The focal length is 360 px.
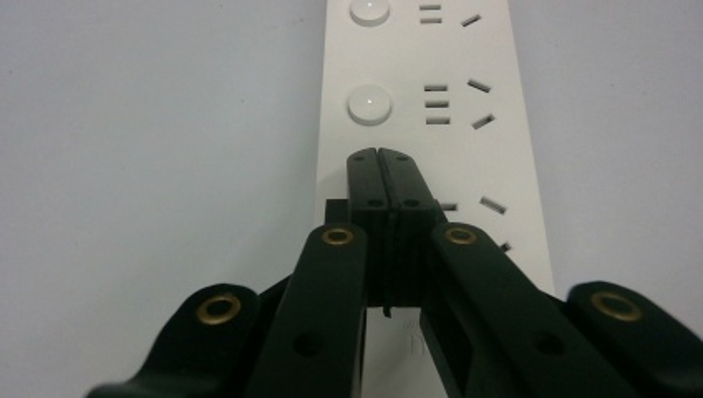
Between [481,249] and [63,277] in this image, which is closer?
[481,249]

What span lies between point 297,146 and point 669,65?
168mm

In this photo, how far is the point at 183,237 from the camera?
148 millimetres

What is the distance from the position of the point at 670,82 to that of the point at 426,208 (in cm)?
15.2

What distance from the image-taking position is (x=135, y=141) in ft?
0.547

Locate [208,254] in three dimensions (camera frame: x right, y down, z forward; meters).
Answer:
(-0.058, 0.022, 0.145)

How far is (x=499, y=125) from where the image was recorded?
0.120 metres

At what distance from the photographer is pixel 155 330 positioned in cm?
13.6

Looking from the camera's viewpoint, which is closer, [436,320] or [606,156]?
[436,320]

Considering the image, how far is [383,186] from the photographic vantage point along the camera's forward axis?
8.9 centimetres

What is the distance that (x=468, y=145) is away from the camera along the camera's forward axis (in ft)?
0.388

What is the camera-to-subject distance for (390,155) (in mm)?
103

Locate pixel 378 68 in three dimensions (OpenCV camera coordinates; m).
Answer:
(0.010, -0.048, 0.132)

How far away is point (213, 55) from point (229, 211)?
0.282 ft

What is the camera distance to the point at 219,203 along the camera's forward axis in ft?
0.500

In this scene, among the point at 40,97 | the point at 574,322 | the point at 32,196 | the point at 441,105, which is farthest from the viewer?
the point at 40,97

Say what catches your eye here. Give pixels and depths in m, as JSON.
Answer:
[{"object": "round white button", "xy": [370, 103], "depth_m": 0.125}, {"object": "power strip", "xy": [431, 125], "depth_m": 0.122}]

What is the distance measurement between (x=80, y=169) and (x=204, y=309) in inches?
5.80
